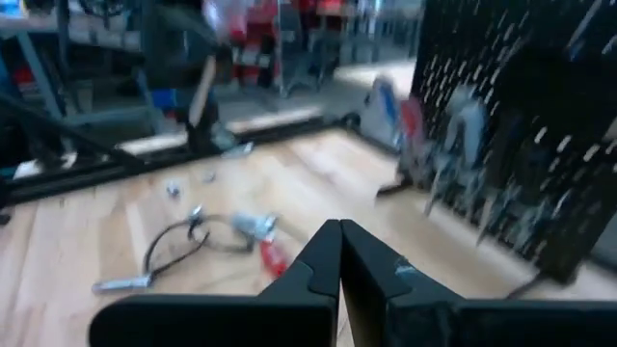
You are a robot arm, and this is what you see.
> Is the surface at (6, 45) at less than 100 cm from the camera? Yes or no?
No.
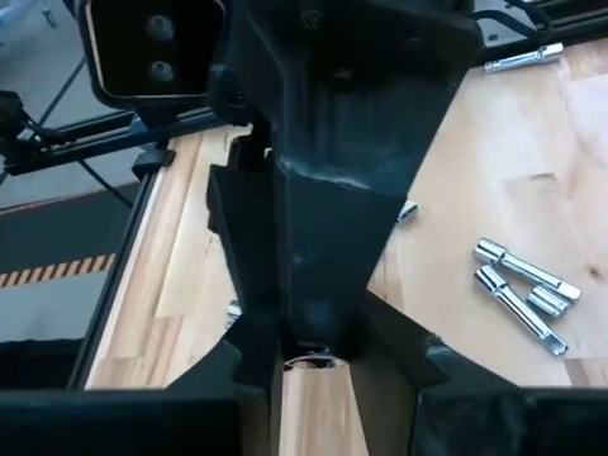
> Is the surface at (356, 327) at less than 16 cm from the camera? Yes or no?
Yes.
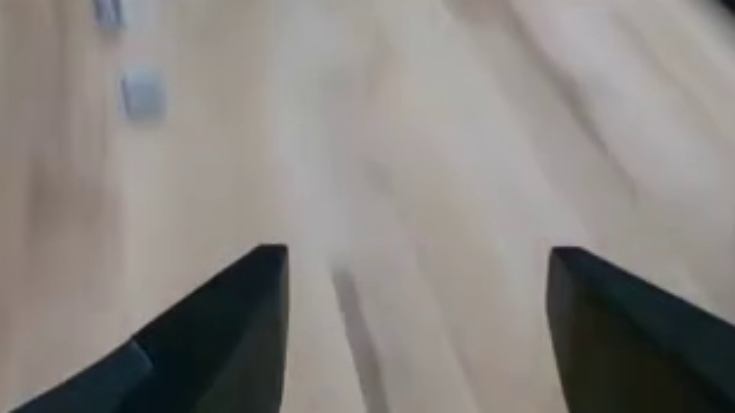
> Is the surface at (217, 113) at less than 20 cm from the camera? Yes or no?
No.
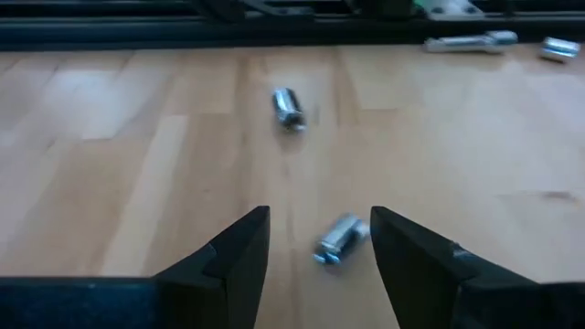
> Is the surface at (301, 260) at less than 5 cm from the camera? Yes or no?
No.
